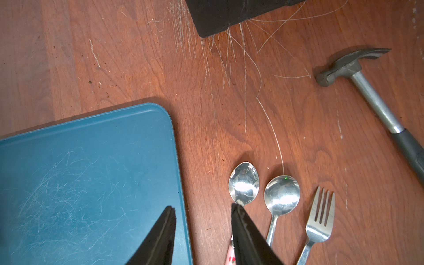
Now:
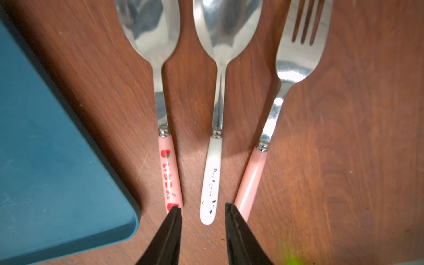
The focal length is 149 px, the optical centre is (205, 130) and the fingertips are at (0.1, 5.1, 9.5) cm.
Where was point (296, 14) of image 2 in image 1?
[316, 207]
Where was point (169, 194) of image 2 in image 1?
out of view
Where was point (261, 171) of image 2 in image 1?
out of view
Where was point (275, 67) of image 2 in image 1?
[305, 227]
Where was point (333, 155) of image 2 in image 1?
out of view
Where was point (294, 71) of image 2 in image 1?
[316, 231]
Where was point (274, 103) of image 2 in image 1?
[304, 248]
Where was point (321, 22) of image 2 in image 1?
[330, 215]
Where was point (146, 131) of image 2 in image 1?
[220, 238]
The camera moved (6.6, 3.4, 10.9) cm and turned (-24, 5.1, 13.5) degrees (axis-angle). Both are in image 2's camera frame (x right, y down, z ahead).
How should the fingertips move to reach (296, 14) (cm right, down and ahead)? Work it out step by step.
Match in image 1: (316, 207)
Lens distortion: small, but non-square pixels can throw off triangulation
Depth by eye ≈ 7.9 cm
Right of the camera ≈ 4.9 cm
Down from the camera ≈ -5.7 cm
Offset = (right, down, depth) - fingertips = (4.9, -5.7, 7.9) - (0.1, 5.1, 9.5) = (4.8, -10.8, -1.6) cm
Between the fingers? no
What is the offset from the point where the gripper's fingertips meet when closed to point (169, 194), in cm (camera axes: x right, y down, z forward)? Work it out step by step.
Match in image 1: out of view, so can't triangulate
Depth by eye ≈ 12.2 cm
Right of the camera ≈ -2.9 cm
Down from the camera ≈ 4.9 cm
Offset = (right, down, depth) - fingertips = (-2.9, 4.9, 12.2) - (0.1, 5.1, 9.5) = (-3.0, -0.2, 2.7) cm
Between the fingers? no
